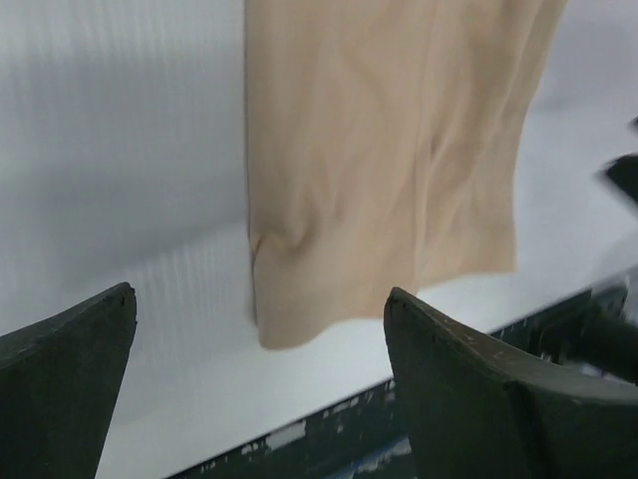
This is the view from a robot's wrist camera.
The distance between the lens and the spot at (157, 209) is 18.3 centimeters.
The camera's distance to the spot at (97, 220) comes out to 16.8 centimeters.
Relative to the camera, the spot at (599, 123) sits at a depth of 40.7 centimeters.
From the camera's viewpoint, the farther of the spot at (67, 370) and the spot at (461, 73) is the spot at (461, 73).
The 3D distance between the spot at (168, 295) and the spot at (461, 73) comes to 21.9 centimeters.
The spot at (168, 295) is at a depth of 19.8 centimeters.
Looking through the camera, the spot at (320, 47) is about 21.0 centimeters away.
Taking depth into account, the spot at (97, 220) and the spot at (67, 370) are 9.0 centimeters apart.
